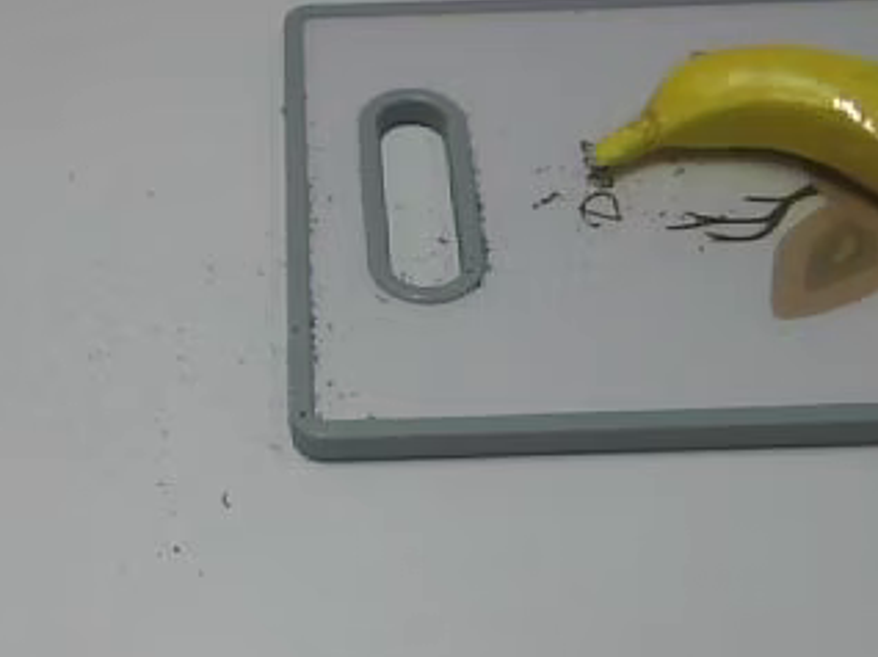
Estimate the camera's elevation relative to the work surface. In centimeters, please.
32.8 cm.
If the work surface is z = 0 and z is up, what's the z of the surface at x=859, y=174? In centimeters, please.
1.8 cm.
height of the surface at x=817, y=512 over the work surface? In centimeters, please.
0.0 cm.
